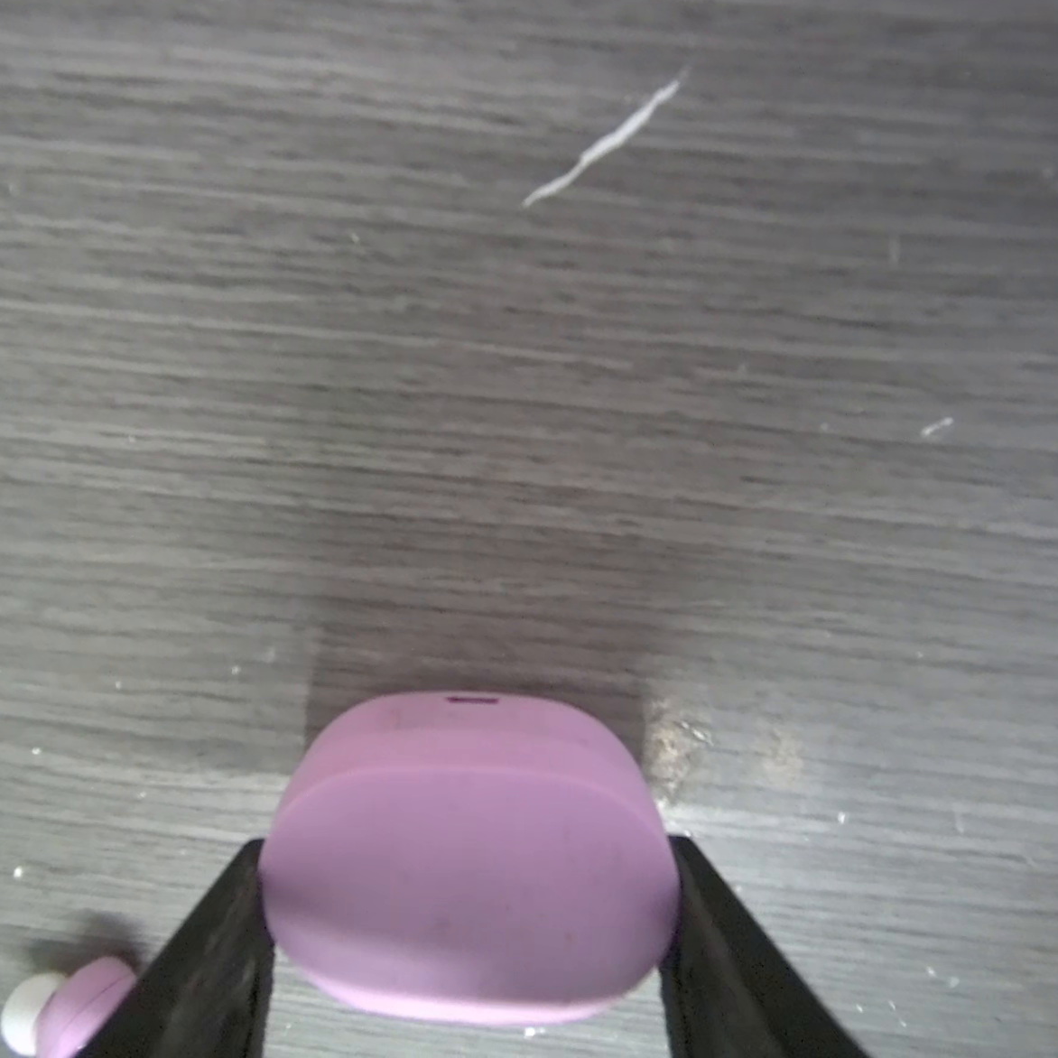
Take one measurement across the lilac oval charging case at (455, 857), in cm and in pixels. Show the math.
True span ≈ 5.5 cm
Opposite edges: (263, 851), (674, 865)
Apparent span = sqrt((674 - 263)^2 + (865 - 851)^2) = 411 px
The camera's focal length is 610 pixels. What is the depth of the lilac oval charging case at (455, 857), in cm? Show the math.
Depth = focal length * true span / apparent span = 610 * 5.5 / 411 = 8.2 cm
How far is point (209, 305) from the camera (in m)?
0.090
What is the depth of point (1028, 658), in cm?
9.7
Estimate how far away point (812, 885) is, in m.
0.109
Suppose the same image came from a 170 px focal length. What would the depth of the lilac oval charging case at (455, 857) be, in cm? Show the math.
Depth = focal length * true span / apparent span = 170 * 5.5 / 411 = 2.3 cm
